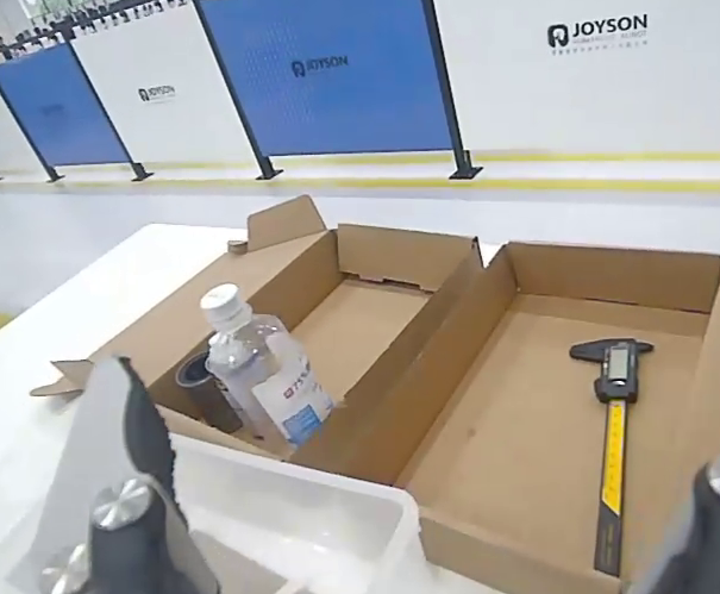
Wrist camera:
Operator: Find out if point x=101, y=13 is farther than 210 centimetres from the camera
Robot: Yes
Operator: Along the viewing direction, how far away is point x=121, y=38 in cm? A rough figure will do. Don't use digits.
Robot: Three hundred ninety-nine centimetres
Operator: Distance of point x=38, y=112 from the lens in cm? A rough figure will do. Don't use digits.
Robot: Five hundred twenty-two centimetres
